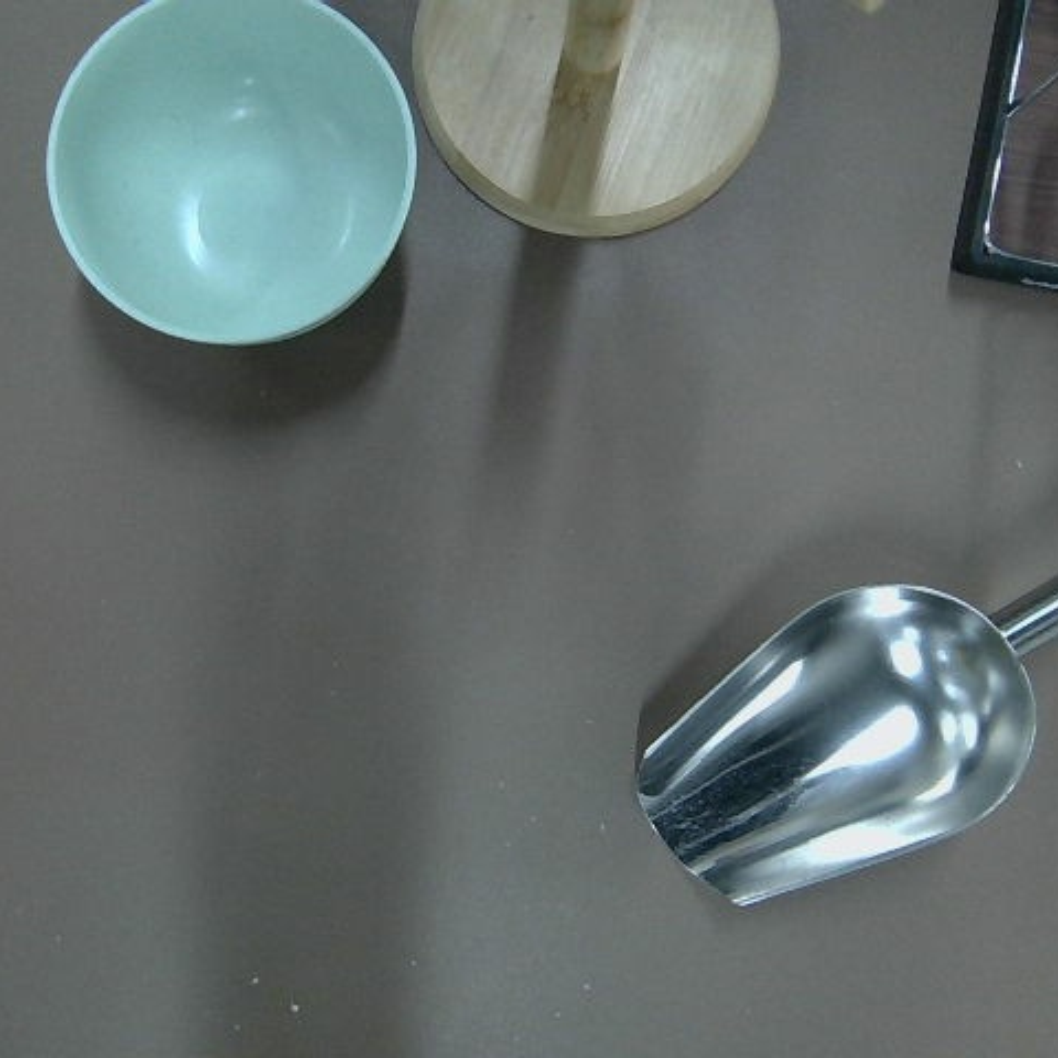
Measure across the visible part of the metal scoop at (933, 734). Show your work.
Physical size ≈ 9.1 cm
Edges: (885, 588), (964, 824)
Apparent size = √((964 - 885)² + (824 - 588)²) = 249 px
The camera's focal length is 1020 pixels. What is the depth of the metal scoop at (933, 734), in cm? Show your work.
Distance = focal length · physical size / apparent size = 1020 · 9.1 / 249 = 37.3 cm
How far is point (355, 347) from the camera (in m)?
0.420
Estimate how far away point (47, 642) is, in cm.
41.7
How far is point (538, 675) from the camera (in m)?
0.412
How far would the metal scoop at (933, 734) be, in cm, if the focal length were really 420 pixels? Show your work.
Distance = focal length · physical size / apparent size = 420 · 9.1 / 249 = 15.3 cm
